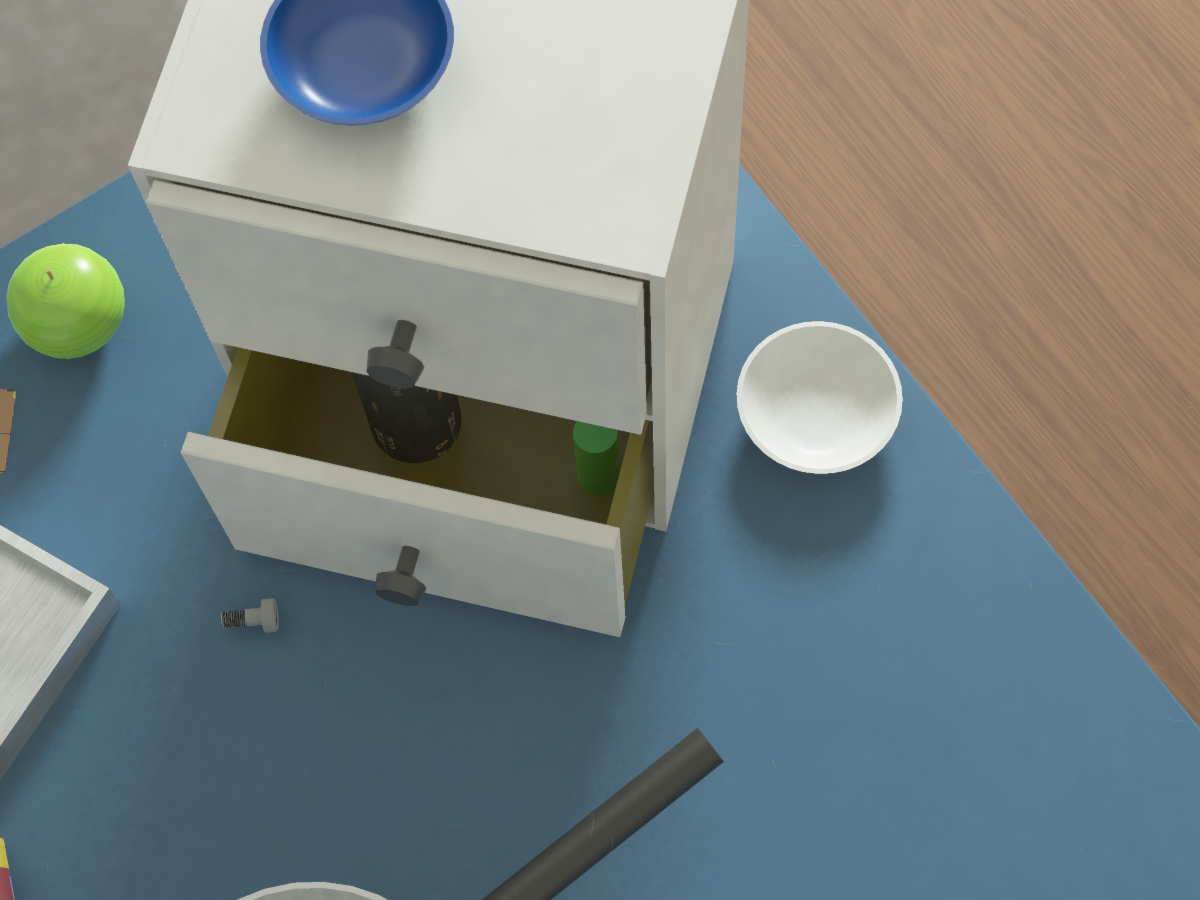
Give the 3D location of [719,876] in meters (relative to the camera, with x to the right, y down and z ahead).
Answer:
(0.065, 0.232, 1.202)

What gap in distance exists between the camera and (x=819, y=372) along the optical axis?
1.305m

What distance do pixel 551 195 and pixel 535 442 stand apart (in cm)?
32.5

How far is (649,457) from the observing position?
1.205 metres

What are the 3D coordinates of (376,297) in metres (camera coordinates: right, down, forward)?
(-0.105, -0.071, 1.033)

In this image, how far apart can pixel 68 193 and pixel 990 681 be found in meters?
0.925

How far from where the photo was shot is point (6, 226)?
1.785m

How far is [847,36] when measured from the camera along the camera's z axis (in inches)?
88.88

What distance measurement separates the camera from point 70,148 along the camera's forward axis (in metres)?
1.752

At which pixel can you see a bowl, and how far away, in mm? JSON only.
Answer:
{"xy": [819, 397], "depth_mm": 1299}

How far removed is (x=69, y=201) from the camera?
1810mm

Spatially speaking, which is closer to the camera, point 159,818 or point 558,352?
point 558,352

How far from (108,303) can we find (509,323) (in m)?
0.362

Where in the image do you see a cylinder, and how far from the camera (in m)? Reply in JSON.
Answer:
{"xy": [596, 457], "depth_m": 1.219}

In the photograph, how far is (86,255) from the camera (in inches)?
50.85

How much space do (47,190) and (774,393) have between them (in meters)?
0.749

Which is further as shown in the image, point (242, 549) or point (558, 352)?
point (242, 549)

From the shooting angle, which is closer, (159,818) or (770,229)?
(159,818)

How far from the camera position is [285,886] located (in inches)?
43.75
